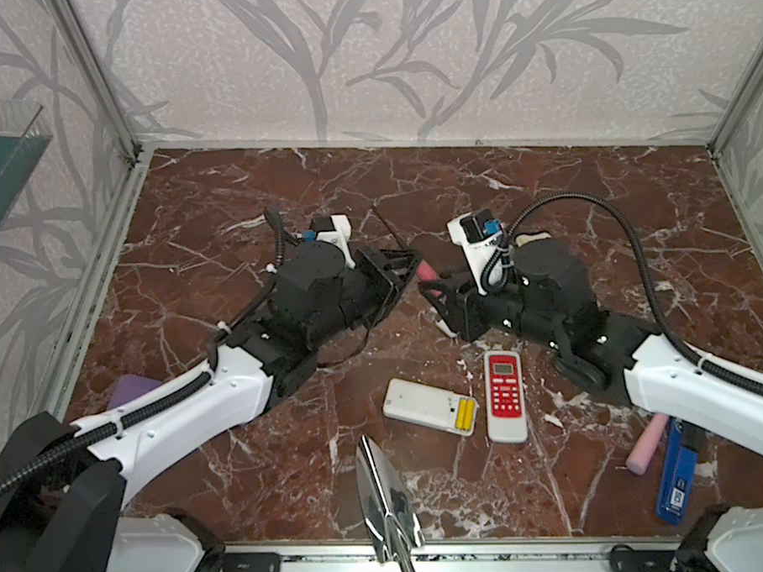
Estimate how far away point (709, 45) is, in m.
1.123
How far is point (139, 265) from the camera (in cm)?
107.1
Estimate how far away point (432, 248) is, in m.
1.095
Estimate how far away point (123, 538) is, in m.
0.517
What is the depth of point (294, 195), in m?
1.173
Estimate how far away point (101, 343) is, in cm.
97.6
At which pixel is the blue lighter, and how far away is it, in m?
(677, 465), 0.816 m
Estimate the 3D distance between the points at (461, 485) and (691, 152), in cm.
81.9
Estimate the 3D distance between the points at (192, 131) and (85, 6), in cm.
31.3
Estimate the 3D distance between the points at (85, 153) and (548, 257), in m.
0.899
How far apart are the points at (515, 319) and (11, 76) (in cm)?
81.5
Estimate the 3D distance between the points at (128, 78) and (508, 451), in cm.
92.9
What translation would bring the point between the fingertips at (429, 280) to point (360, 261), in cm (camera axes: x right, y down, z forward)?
-8.6, -3.1, -7.0
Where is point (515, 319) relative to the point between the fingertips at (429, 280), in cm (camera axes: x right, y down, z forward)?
9.1, 3.0, -10.9
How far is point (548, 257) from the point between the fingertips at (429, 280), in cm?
21.3
